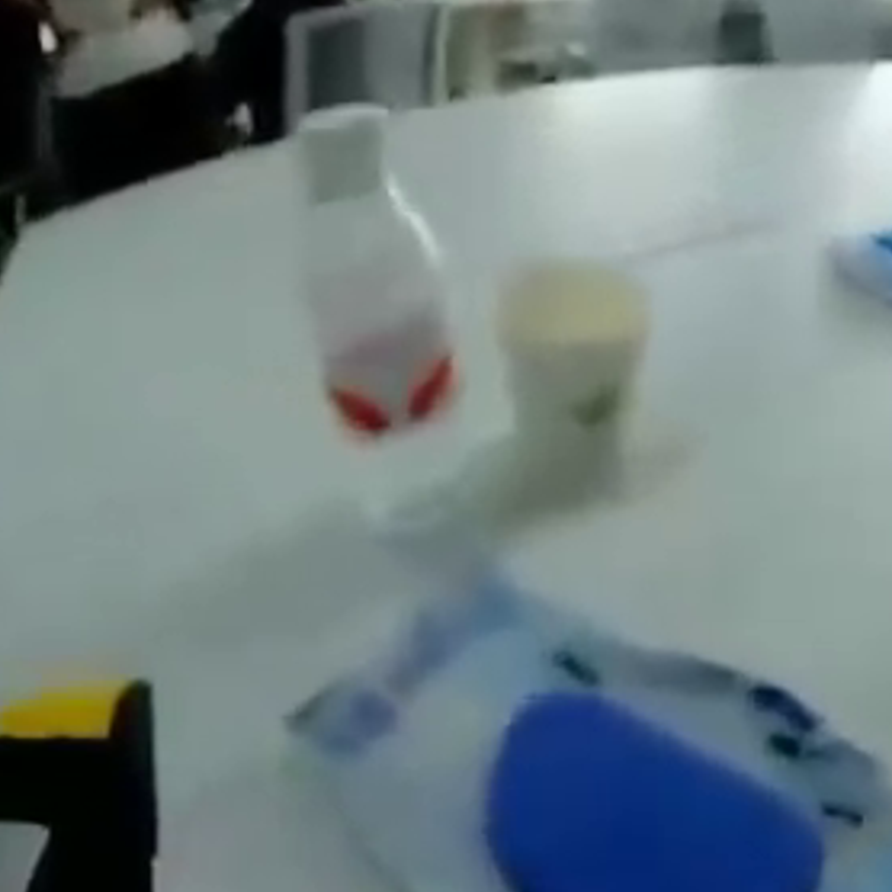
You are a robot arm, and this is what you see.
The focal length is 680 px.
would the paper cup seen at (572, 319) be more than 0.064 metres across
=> No
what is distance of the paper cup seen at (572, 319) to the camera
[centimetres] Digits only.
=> 27.8
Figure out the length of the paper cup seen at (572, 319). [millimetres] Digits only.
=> 101
